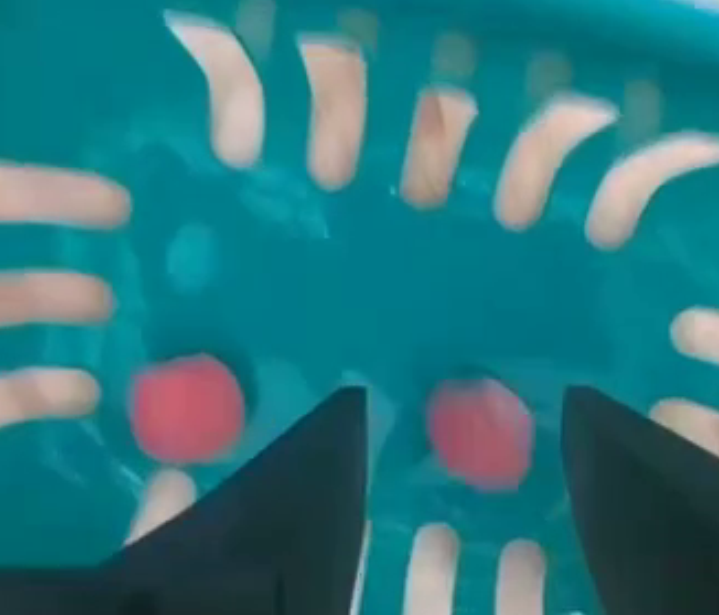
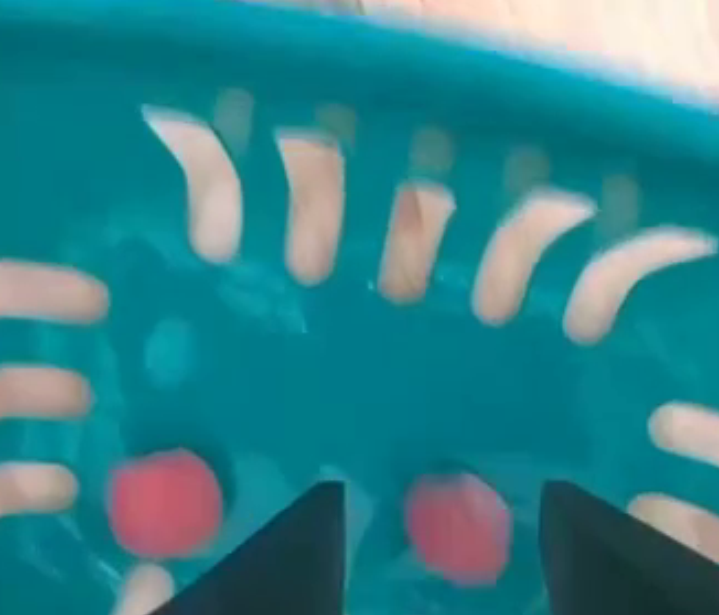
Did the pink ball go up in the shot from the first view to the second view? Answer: no
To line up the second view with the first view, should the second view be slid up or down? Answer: up
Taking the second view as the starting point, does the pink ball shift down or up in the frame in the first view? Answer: up
